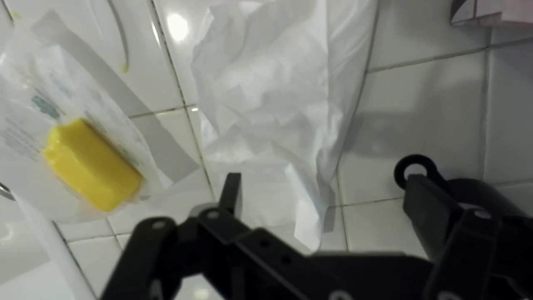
The scene depth at the napkin located at (270,95) is 0.226 meters.
Along its longest axis, the wrapped yellow block located at (93,165) measures 0.077 meters.
Relative to the camera, the wrapped yellow block located at (93,165) sits at a depth of 0.241 meters.
